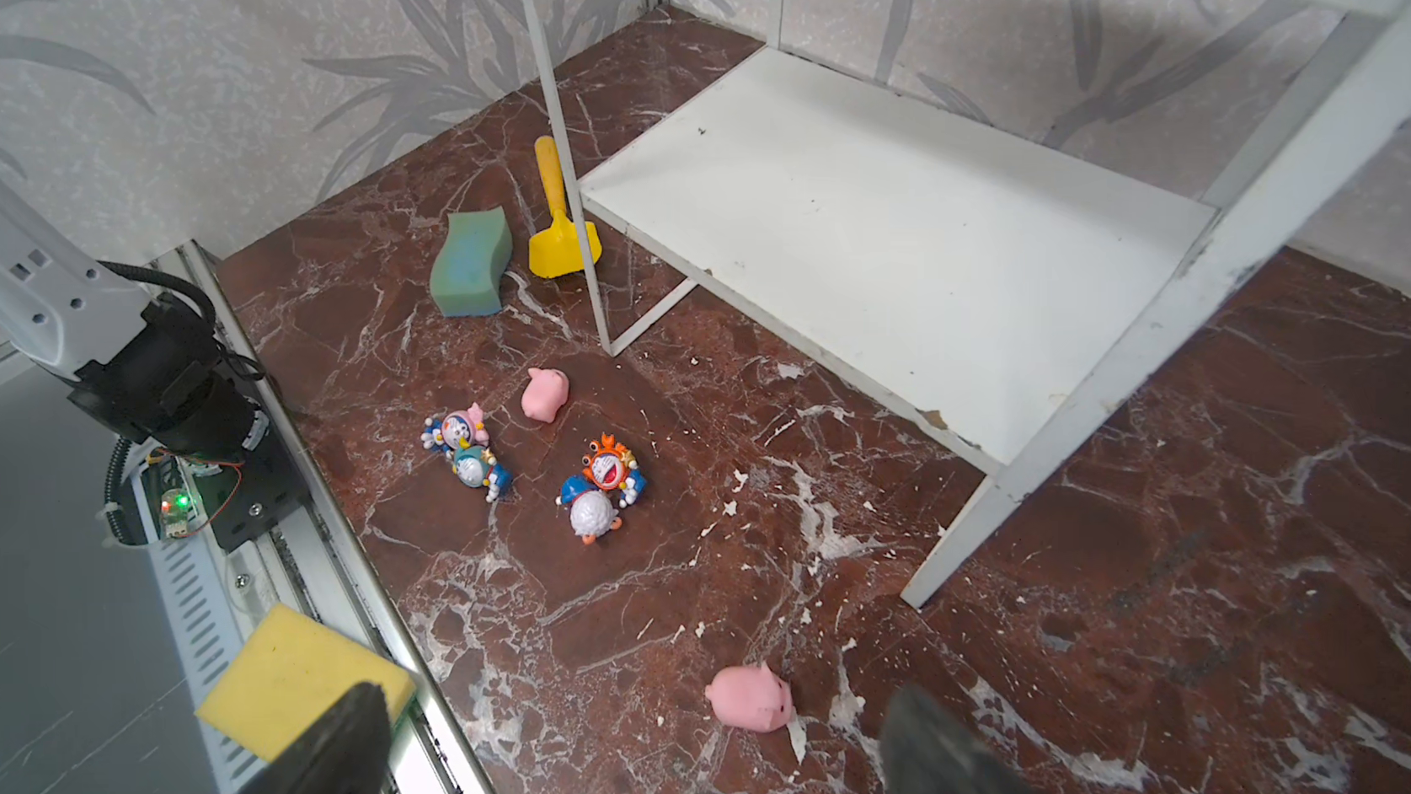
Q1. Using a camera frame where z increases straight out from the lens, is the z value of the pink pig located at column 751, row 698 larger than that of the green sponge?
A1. No

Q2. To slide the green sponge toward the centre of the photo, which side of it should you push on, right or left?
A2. Left

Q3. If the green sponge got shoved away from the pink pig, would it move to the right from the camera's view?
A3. No

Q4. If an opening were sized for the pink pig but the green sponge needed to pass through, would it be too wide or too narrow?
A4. Too narrow

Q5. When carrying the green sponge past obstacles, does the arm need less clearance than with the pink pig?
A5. No

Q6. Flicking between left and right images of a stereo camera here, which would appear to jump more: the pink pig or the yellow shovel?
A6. The pink pig

